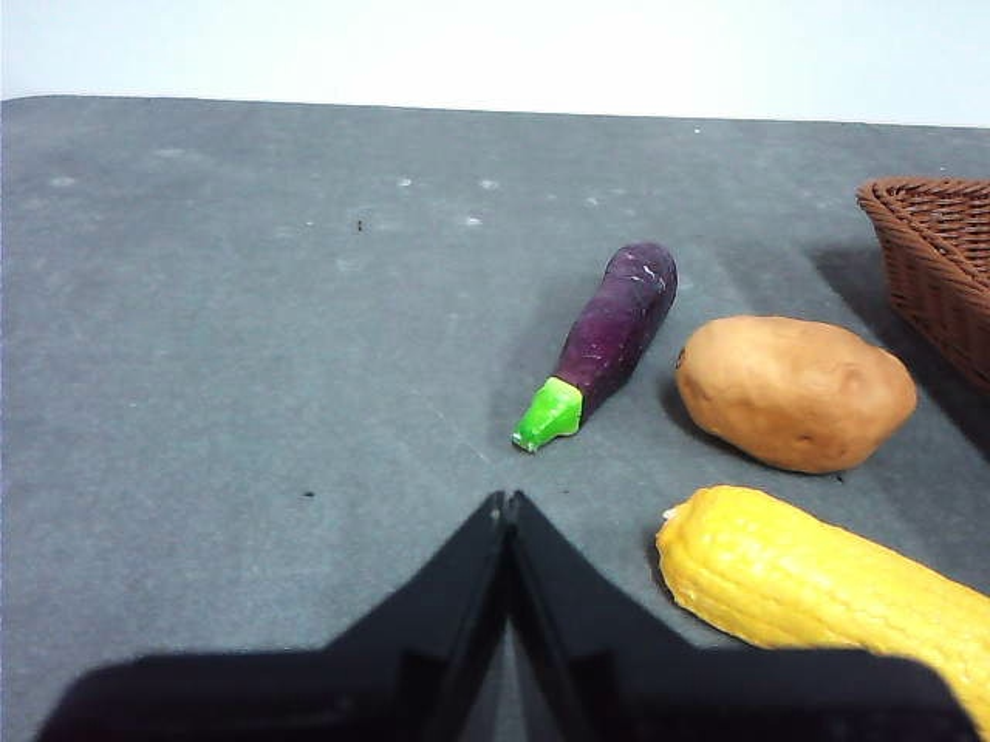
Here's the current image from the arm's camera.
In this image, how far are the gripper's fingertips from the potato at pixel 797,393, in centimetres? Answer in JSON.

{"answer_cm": 17.8}

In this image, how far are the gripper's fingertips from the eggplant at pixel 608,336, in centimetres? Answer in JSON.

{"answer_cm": 19.8}

